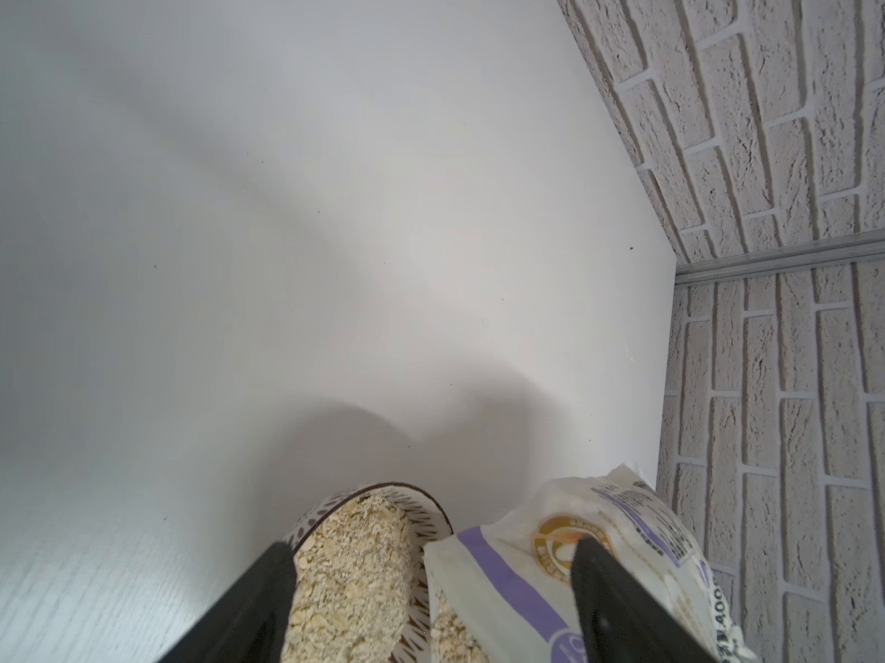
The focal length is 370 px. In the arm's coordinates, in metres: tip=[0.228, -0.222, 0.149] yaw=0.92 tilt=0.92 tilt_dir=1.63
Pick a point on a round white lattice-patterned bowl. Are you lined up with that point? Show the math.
Round white lattice-patterned bowl: pixel (429, 522)
Spot straight below the gripper: (253, 460)
Offset right in the picture ≈ 0.080 m
Offset up in the picture ≈ -0.039 m
Picture right, in the arm's axes = (cos(yaw), sin(yaw)) = (cos(0.92), sin(0.92)) = (0.606, 0.796)
Picture up, in the arm's axes = (-sin(yaw), cos(yaw)) = (-0.796, 0.606)
Move = offset right · picture right + offset up · picture up = 0.080 · (0.606, 0.796) + (-0.039) · (-0.796, 0.606) = (0.080, 0.040) m
Target = tip + move = (0.228, -0.222) + (0.080, 0.040) = (0.308, -0.182) m
Length of the move = √(0.080² + 0.040²) = 0.089 m
Lined up (within 0.02 m)? 0.089 ≥ 0.02, so no
